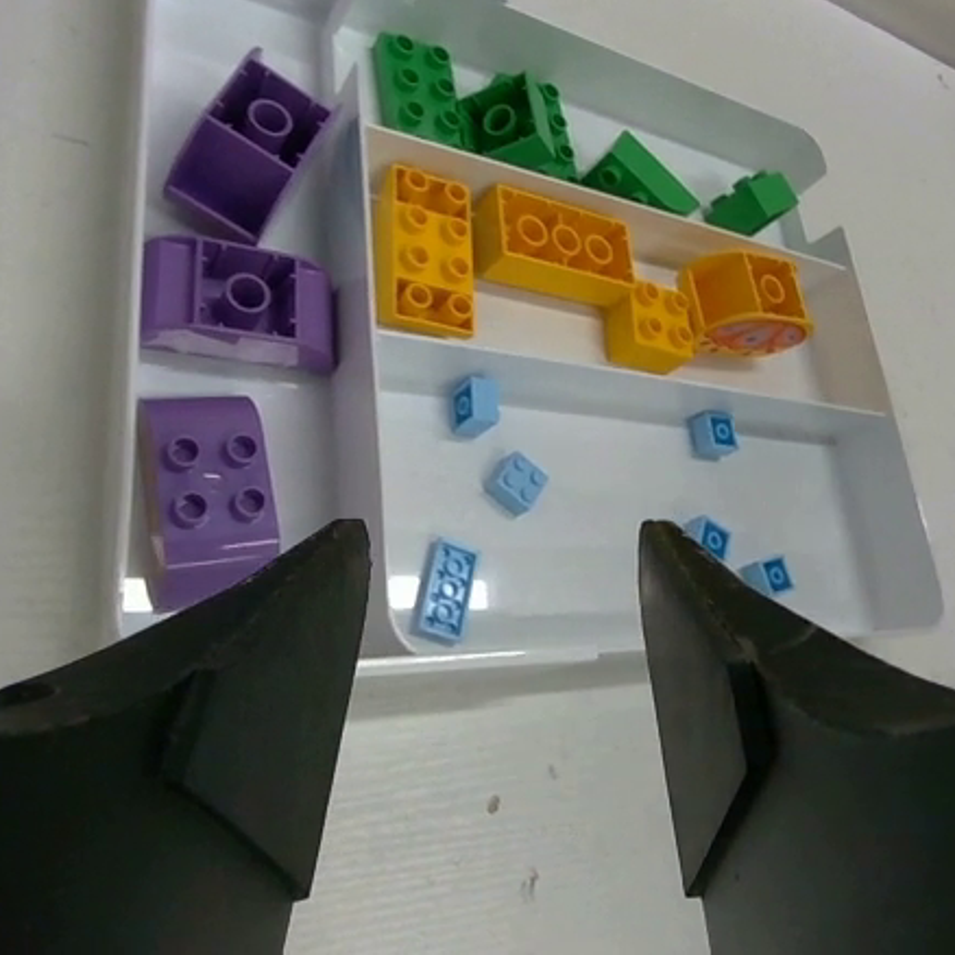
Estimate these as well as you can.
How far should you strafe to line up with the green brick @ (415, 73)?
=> left 1.8 inches
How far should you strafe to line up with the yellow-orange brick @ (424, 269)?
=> left 1.4 inches
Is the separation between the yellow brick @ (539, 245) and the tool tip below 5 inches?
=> nope
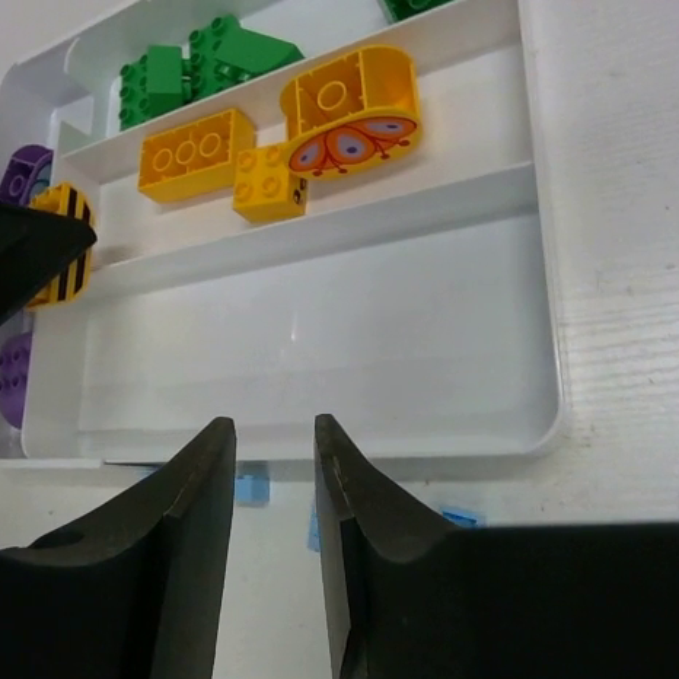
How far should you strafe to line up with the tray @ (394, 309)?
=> right 1.9 inches
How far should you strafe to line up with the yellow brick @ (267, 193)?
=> left 0.3 inches
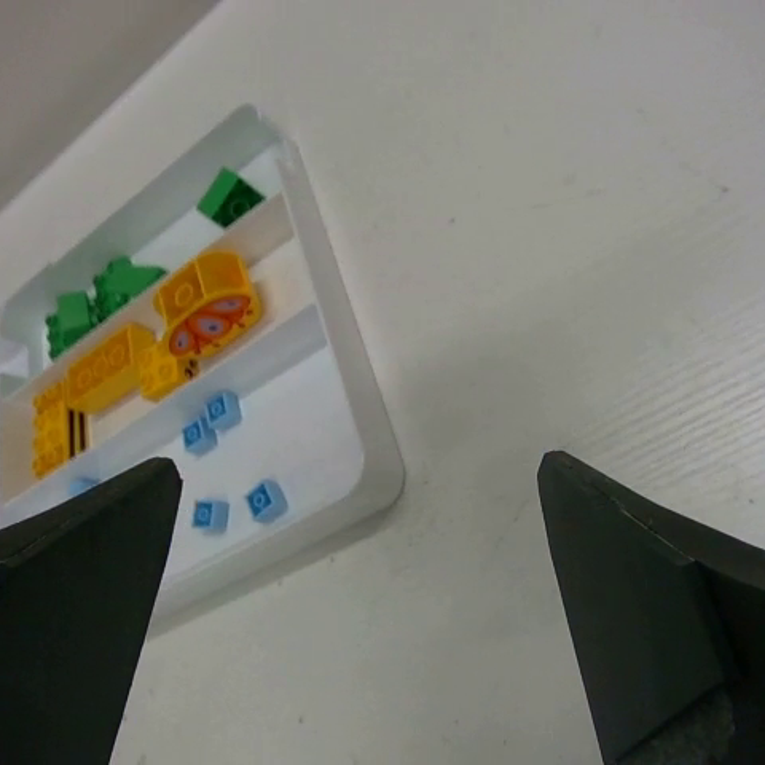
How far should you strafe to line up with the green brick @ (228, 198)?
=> left 3.3 inches
